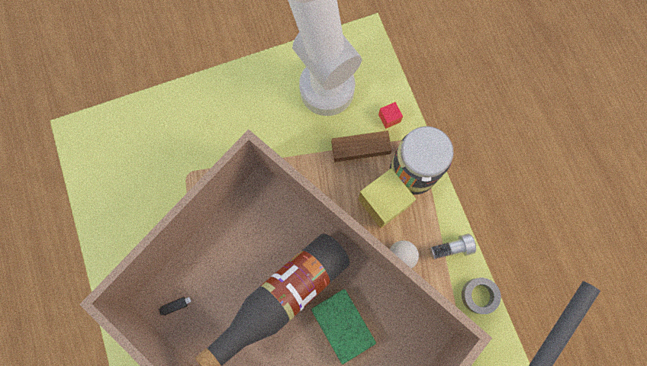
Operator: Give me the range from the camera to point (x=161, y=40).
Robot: The camera sees point (x=161, y=40) at a depth of 176.5 centimetres.
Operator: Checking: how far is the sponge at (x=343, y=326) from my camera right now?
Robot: In camera coordinates, the sponge at (x=343, y=326) has a depth of 67.4 centimetres.
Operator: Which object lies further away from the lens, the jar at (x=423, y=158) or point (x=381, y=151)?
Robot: Between the jar at (x=423, y=158) and point (x=381, y=151), the object deeper in the scene is point (x=381, y=151).
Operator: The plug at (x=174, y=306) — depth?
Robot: The distance from the camera to the plug at (x=174, y=306) comes out to 70.2 centimetres.
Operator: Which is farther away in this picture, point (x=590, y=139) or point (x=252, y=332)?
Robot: Of point (x=590, y=139) and point (x=252, y=332), the more distant from the viewpoint is point (x=590, y=139).
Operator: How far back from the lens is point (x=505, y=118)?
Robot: The camera is separated from point (x=505, y=118) by 168.4 centimetres.
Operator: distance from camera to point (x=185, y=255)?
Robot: In camera coordinates, point (x=185, y=255) has a depth of 72.4 centimetres.
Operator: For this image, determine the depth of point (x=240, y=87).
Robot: Measured from the camera, point (x=240, y=87) is 78.9 centimetres away.
